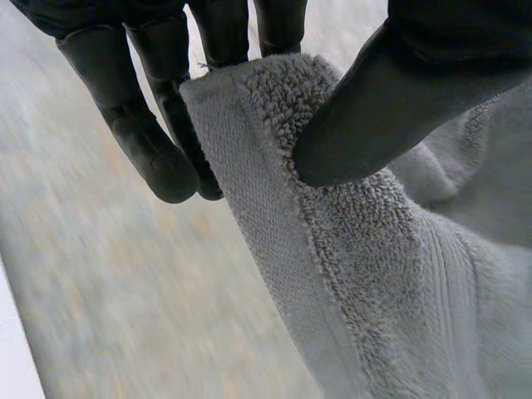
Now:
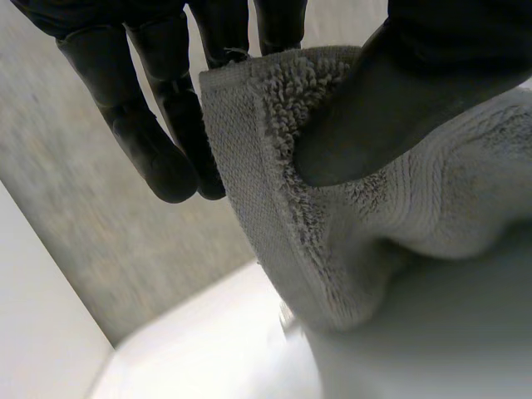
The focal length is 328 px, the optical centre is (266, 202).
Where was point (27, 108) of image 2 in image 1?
[71, 250]
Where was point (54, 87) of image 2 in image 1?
[101, 228]
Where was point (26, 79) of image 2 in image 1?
[76, 220]
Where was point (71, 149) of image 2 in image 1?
[107, 297]
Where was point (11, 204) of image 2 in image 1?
[27, 363]
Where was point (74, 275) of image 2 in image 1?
out of view
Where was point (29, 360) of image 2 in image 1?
out of view
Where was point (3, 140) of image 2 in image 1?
[39, 284]
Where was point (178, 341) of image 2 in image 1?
out of view
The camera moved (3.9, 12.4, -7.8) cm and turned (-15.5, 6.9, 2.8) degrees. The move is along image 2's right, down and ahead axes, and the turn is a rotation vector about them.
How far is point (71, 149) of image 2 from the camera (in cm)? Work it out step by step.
Same point in image 1: (107, 297)
Lens distortion: small
With the camera's turn undone = (107, 297) rotated by (15.5, -6.9, -2.8) degrees = (66, 218)
Disparity in y = 218 − 149 = 69 px
Pixels from centre = 218 − 202 = 16 px
Depth = (focal length × move down − pixels from centre × move ahead) / disparity = (328 × 12.4 − 16 × (-7.8)) / 69 = (4067.2 − (-124.8)) / 69 = 4192 / 69 = 60.8 cm
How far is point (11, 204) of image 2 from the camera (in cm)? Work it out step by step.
Same point in image 1: (27, 363)
Lens distortion: small
With the camera's turn undone = (27, 363) rotated by (15.5, -6.9, -2.8) degrees = (-5, 285)
Disparity in y = 285 − 204 = 81 px
Pixels from centre = 285 − 202 = 83 px
Depth = (focal length × move down − pixels from centre × move ahead) / disparity = (328 × 12.4 − 83 × (-7.8)) / 81 = (4067.2 − (-647.4)) / 81 = 4714.6 / 81 = 58.2 cm
